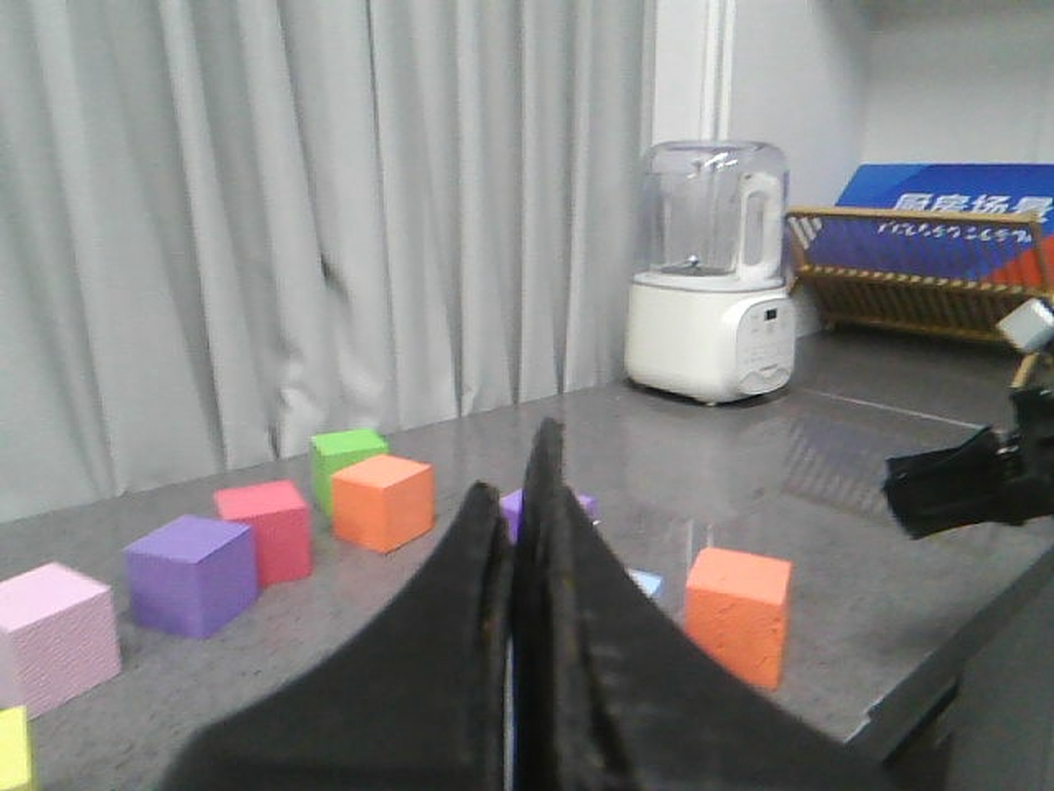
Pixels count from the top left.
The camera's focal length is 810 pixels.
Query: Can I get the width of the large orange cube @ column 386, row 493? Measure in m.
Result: 0.087 m
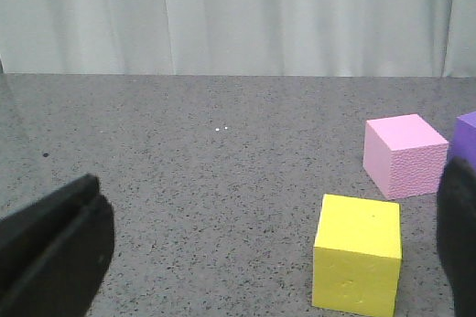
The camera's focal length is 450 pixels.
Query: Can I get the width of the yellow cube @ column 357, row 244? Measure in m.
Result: 0.059 m
